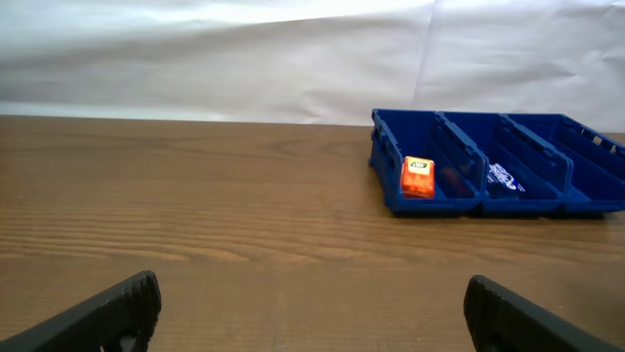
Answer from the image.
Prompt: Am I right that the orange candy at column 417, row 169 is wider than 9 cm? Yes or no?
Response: no

